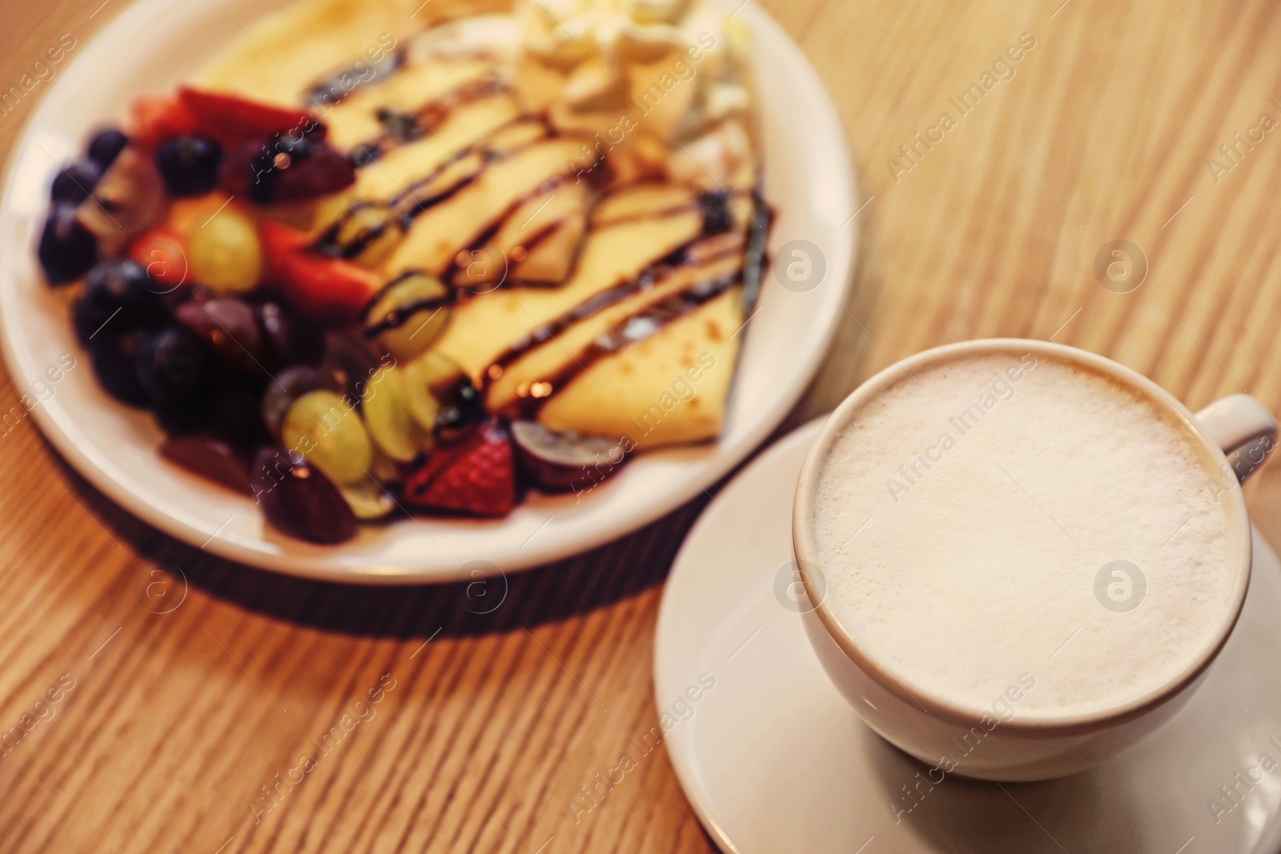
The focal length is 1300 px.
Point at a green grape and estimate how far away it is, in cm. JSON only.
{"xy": [390, 415], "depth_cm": 30.1}
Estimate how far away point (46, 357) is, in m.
0.306
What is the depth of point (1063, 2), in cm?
36.2
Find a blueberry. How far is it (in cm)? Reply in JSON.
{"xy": [118, 298], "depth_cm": 31.2}
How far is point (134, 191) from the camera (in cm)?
34.2
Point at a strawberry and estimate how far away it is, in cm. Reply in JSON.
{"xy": [217, 119], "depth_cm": 34.5}
